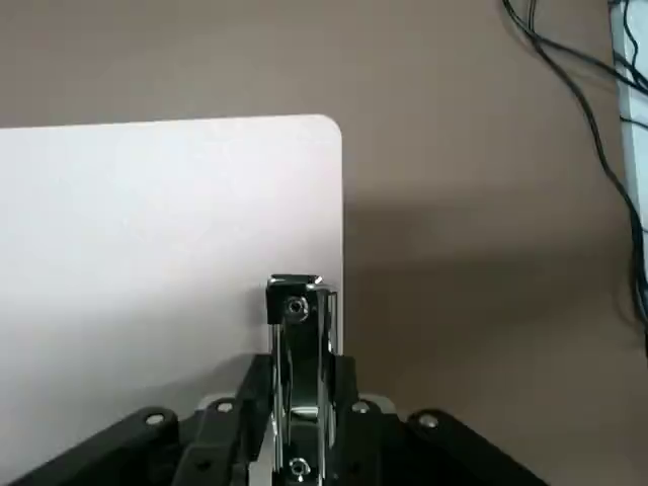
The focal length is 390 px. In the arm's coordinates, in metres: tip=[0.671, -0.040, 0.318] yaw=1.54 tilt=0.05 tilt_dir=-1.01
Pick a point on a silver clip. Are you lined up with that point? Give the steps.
Silver clip: at (303, 390)
Where the gripper would land: (305, 375)
Error right in the picture ≈ 0.001 m
Error up in the picture ≈ 0.001 m
Picture right, in the arm's axes = (cos(yaw), sin(yaw)) = (cos(1.54), sin(1.54)) = (0.031, 1.000)
Picture up, in the arm's axes = (-sin(yaw), cos(yaw)) = (-1.000, 0.031)
Move = error right × picture right + error up × picture up = 0.001 × (0.031, 1.000) + 0.001 × (-1.000, 0.031) = (-0.001, 0.001) m
Target = tip + move = (0.671, -0.040) + (-0.001, 0.001) = (0.670, -0.039) m
Distance to move = √((-0.001)² + 0.001²) = 0.001 m
Lined up (within 0.02 m)? 0.001 < 0.02, so yes
